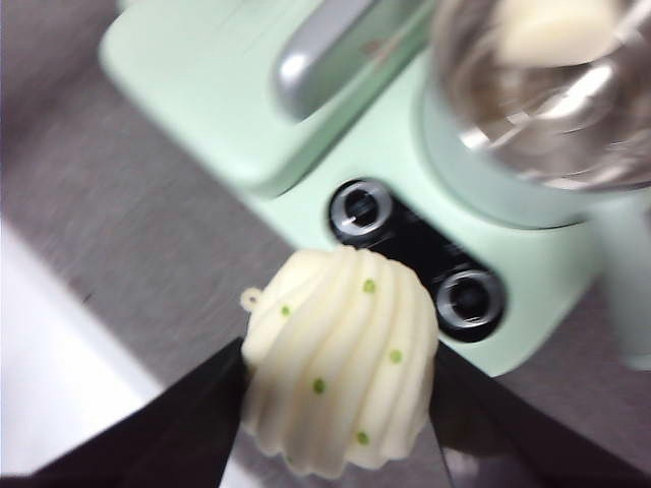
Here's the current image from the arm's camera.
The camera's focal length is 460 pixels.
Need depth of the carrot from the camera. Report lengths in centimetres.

carrot not found

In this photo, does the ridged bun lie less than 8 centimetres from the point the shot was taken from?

nope

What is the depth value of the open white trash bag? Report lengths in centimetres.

not in this picture

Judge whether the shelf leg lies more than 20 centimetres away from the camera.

not in frame

